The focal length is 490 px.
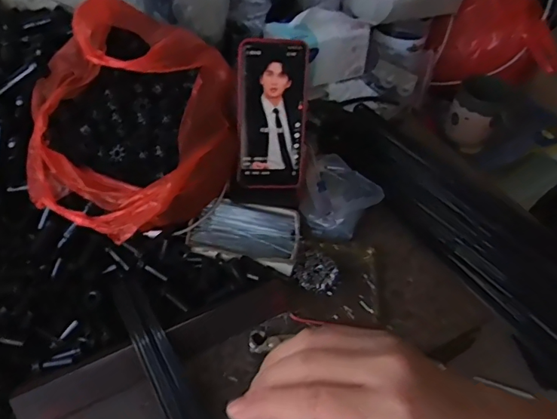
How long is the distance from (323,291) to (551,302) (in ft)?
0.82

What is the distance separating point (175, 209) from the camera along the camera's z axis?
0.55 meters

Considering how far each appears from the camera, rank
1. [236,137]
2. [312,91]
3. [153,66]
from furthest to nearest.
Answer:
[312,91], [236,137], [153,66]

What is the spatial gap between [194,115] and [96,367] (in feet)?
0.91

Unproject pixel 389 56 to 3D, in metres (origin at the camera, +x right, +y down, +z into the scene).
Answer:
(0.184, -0.254, 0.852)

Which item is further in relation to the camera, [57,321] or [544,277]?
[544,277]

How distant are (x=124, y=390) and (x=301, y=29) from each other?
22.17 inches

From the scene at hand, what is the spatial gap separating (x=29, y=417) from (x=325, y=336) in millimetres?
319

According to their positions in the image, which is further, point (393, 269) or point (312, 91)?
point (312, 91)

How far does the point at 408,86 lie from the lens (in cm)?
83.1

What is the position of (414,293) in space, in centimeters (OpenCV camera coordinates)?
(16.1, 10.1, 59.0)

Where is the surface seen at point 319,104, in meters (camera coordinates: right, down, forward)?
(0.063, -0.167, 0.801)

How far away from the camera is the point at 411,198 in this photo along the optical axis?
64.4 cm

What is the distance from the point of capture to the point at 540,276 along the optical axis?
0.57 m

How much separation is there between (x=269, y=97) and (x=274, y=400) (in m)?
0.41

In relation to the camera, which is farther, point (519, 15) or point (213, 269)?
point (519, 15)

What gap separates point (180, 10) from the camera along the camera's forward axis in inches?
26.99

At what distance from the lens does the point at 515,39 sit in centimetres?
88.5

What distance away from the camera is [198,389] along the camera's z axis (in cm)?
45.5

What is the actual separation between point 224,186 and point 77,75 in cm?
20.3

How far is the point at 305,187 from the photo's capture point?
0.61 meters

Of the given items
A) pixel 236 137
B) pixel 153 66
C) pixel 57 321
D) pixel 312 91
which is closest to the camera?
pixel 57 321

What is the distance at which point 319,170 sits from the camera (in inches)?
26.00
